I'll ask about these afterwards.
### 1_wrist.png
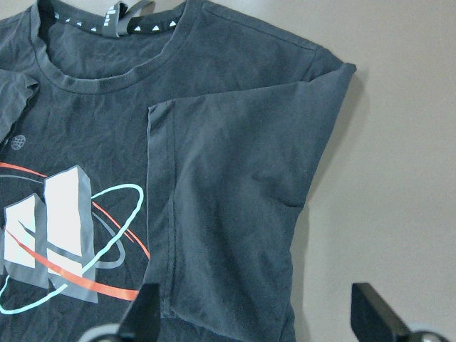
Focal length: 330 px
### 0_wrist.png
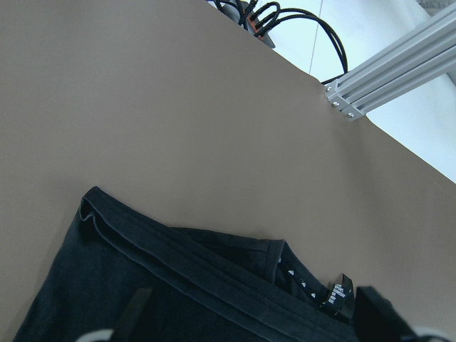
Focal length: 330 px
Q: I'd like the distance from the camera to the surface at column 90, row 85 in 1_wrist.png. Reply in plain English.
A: It's about 12.3 inches away.
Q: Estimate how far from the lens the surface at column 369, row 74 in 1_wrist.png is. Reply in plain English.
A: Approximately 10.2 inches.
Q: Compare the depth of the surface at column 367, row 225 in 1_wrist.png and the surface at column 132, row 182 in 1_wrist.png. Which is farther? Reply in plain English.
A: The surface at column 132, row 182 in 1_wrist.png, by depth.
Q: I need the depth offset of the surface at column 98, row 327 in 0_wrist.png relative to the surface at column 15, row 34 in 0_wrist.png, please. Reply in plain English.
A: Just about -1.7 inches.
